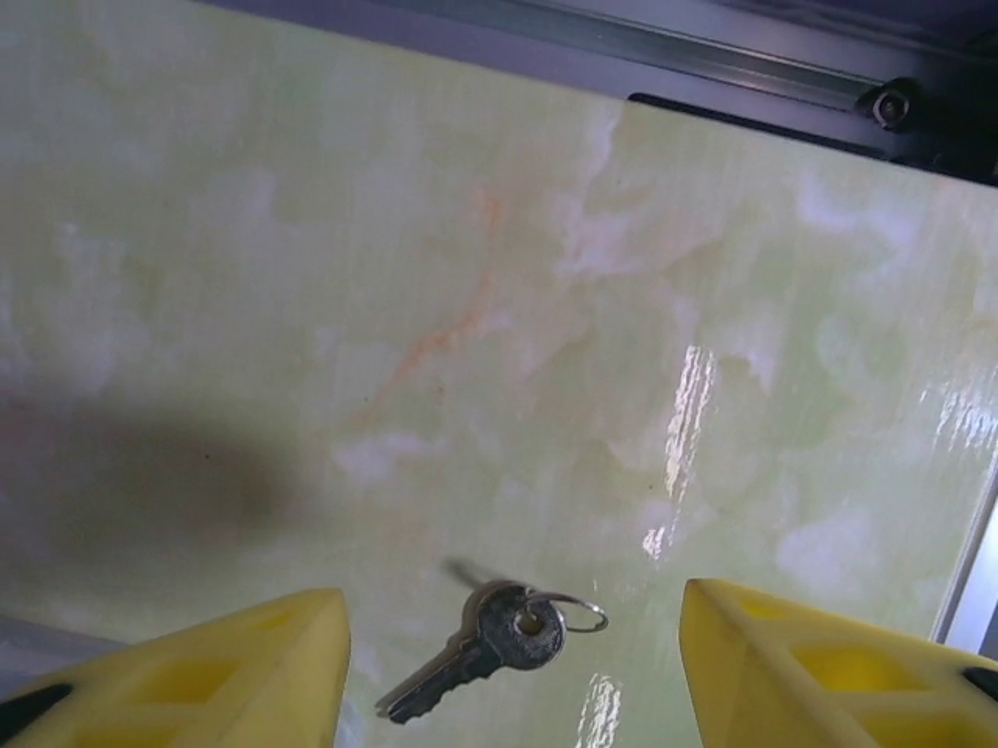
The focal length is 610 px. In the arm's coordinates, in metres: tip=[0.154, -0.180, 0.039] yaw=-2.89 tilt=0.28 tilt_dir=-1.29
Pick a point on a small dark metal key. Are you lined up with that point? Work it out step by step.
Small dark metal key: at (476, 652)
Spot straight below the gripper: (514, 530)
Offset right in the image ≈ -0.008 m
Offset up in the image ≈ -0.026 m
Image right, in the arm's axes = (cos(yaw), sin(yaw)) = (cos(-2.89), sin(-2.89)) = (-0.969, -0.249)
Image up, in the arm's axes = (-sin(yaw), cos(yaw)) = (0.249, -0.969)
Move = offset right · image right + offset up · image up = -0.008 · (-0.969, -0.249) + (-0.026) · (0.249, -0.969) = (0.001, 0.027) m
New position = tip + move = (0.154, -0.180) + (0.001, 0.027) = (0.155, -0.153) m
Length of the move = √(0.001² + 0.027²) = 0.027 m
Lined up (within 0.02 m)? 0.027 ≥ 0.02, so no
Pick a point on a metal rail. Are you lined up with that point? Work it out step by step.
Metal rail: at (749, 70)
Spot straight below the gripper: (514, 530)
Offset right in the image ≈ 0.049 m
Offset up in the image ≈ 0.091 m
Image right, in the arm's axes = (cos(yaw), sin(yaw)) = (cos(-2.89), sin(-2.89)) = (-0.969, -0.249)
Image up, in the arm's axes = (-sin(yaw), cos(yaw)) = (0.249, -0.969)
Move = offset right · image right + offset up · image up = 0.049 · (-0.969, -0.249) + 0.091 · (0.249, -0.969) = (-0.025, -0.100) m
New position = tip + move = (0.154, -0.180) + (-0.025, -0.100) = (0.129, -0.280) m
Length of the move = √((-0.025)² + (-0.100)²) = 0.103 m
Lined up (within 0.02 m)? 0.103 ≥ 0.02, so no
